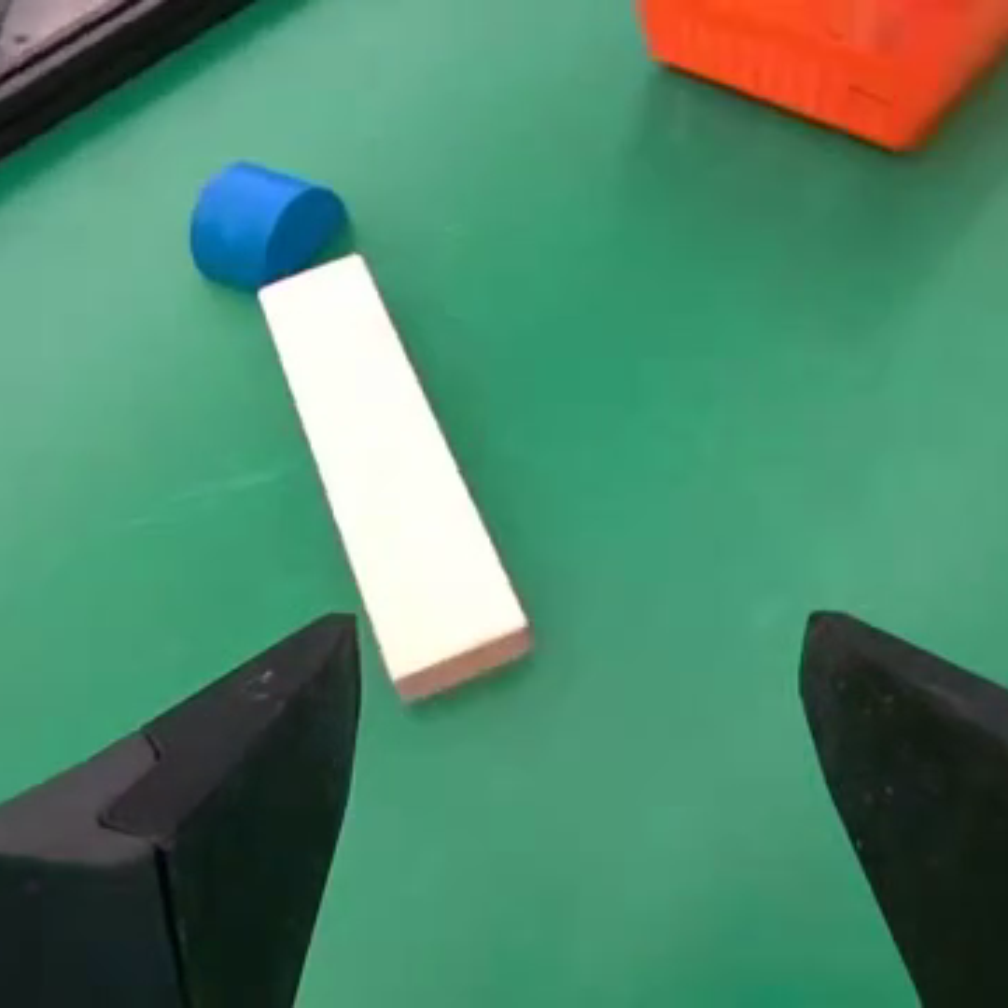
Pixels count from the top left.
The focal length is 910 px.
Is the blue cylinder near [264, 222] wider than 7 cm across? no
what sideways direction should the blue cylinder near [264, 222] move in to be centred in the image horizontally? right
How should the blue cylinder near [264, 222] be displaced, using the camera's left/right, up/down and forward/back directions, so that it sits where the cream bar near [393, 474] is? right 4.0 cm, down 7.1 cm and back 4.0 cm
